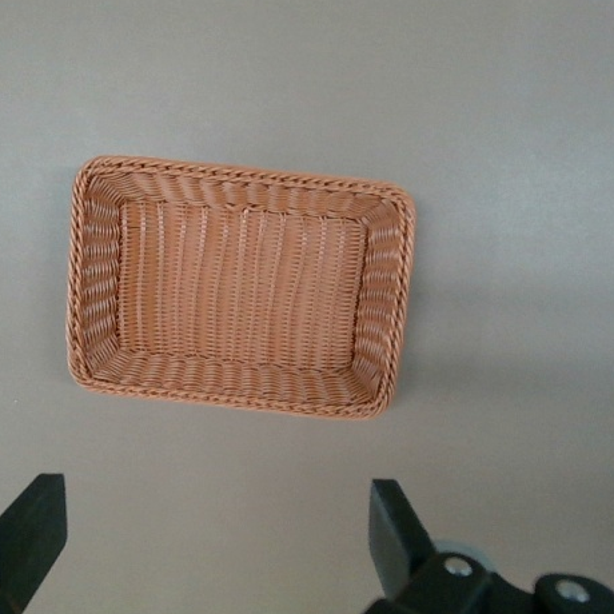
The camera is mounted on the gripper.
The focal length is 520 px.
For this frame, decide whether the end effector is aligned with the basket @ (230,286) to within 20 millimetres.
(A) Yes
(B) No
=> B
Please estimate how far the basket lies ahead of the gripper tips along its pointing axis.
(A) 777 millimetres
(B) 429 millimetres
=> B
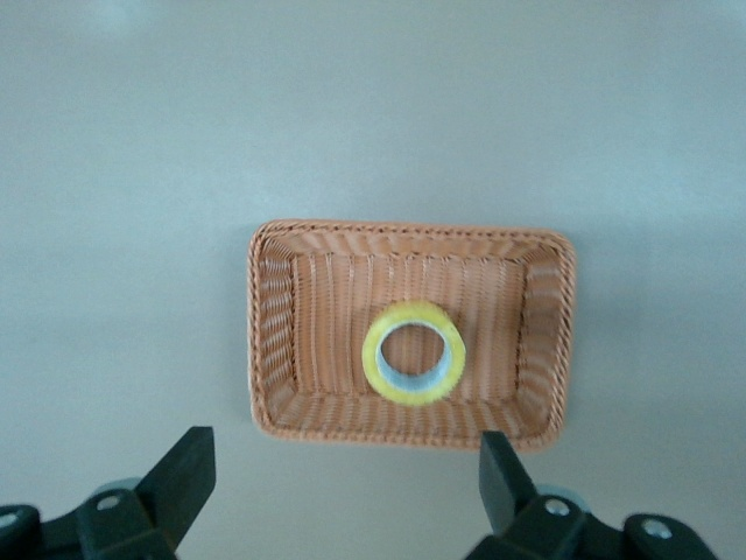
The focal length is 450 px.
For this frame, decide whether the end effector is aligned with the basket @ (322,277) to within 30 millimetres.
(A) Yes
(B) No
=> B
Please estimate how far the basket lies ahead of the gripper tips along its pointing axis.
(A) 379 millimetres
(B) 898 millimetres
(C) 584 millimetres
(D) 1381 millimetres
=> A
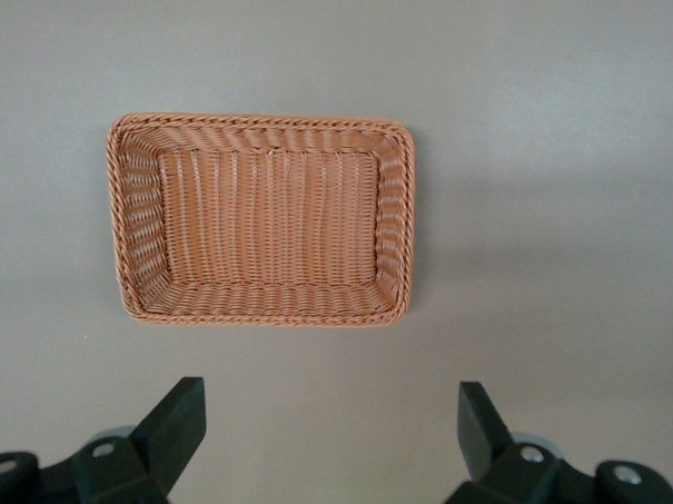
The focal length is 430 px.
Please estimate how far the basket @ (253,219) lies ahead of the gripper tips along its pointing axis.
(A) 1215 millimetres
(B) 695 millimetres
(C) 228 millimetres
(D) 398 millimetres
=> D
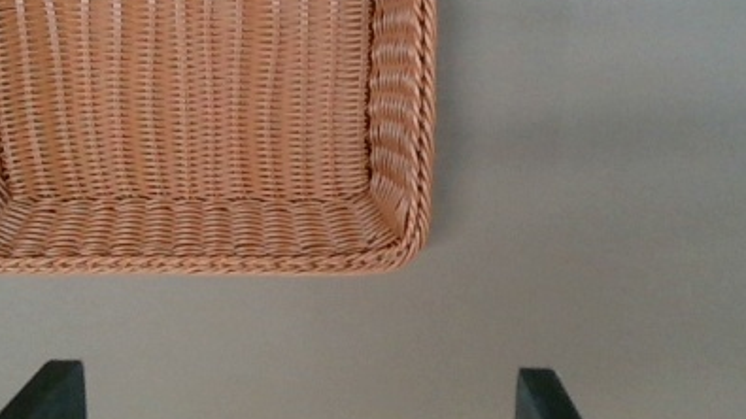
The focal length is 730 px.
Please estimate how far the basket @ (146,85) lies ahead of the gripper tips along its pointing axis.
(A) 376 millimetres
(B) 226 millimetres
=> A
